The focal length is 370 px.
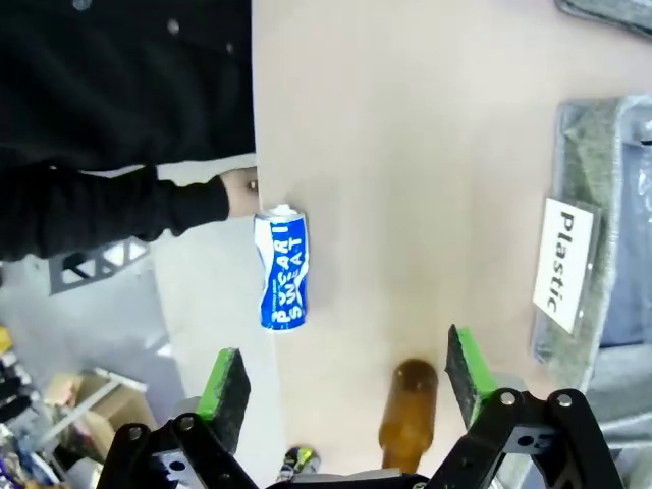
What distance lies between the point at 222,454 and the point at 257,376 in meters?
1.666

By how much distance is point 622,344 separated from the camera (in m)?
0.314

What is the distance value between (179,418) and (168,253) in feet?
5.412

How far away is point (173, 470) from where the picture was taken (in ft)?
0.288

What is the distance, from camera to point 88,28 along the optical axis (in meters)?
0.209

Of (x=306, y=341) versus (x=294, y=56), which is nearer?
(x=294, y=56)

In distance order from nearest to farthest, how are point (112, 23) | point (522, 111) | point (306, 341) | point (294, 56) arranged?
point (112, 23) < point (522, 111) < point (294, 56) < point (306, 341)

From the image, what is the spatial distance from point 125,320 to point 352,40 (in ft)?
6.526

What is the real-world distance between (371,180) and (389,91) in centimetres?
9.1

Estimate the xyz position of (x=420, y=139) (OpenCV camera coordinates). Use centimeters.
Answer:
(8.9, -10.6, 33.5)

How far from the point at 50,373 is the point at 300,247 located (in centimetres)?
326.1

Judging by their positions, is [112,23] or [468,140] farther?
[468,140]

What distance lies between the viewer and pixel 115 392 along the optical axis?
1.917 m

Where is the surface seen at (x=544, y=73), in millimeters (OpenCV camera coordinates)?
(206, -167, 280)

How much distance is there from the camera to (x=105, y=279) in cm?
179.5

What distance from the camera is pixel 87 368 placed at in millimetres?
2134

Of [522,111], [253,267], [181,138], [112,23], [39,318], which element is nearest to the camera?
[112,23]

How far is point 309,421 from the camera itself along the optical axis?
477 mm

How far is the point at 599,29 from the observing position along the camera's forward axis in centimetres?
24.3

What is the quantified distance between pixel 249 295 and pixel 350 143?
1.249 m

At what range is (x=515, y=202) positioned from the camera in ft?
1.065

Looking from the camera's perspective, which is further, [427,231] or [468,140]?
[427,231]

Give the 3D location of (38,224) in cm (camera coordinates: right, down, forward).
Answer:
(-31.5, -2.8, 31.5)
